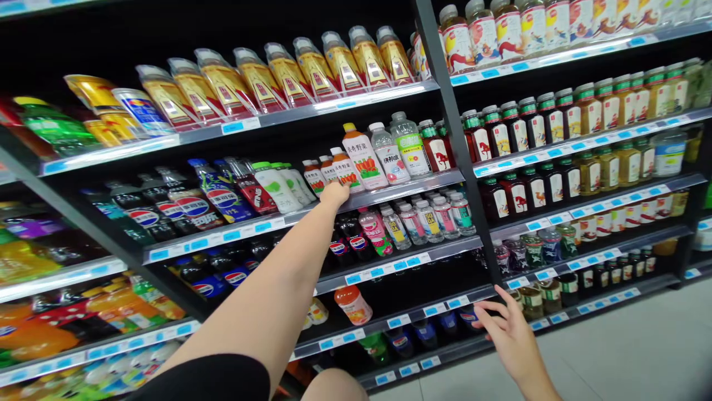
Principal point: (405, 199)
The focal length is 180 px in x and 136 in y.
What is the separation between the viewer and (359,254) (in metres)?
0.601

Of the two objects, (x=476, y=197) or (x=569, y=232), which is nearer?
(x=476, y=197)

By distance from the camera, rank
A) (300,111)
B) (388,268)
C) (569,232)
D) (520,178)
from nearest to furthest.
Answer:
1. (300,111)
2. (388,268)
3. (520,178)
4. (569,232)

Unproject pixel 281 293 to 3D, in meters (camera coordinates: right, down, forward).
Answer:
(-0.139, 0.140, 0.198)

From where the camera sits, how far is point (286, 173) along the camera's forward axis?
0.531m

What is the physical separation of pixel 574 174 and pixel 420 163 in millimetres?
584

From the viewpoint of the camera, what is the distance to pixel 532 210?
0.674 metres

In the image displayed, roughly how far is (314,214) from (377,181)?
22.5cm

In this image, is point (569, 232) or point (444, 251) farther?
point (569, 232)

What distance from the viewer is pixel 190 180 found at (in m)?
0.465

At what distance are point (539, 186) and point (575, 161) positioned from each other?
23.8 centimetres

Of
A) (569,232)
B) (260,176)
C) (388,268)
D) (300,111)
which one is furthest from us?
(569,232)

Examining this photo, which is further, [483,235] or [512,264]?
[512,264]

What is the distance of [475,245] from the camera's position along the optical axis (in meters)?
0.579

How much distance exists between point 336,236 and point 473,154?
559 millimetres

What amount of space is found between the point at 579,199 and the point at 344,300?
39.33 inches

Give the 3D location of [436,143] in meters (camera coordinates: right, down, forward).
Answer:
(0.090, -0.209, 0.511)

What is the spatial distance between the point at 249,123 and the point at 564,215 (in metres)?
0.966

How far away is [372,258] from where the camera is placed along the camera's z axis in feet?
2.010

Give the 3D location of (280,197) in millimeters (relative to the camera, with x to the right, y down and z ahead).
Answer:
(-342, -2, 483)

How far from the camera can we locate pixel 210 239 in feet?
1.511

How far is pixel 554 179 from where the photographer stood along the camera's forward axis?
635 mm

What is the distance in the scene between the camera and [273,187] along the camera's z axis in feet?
1.550
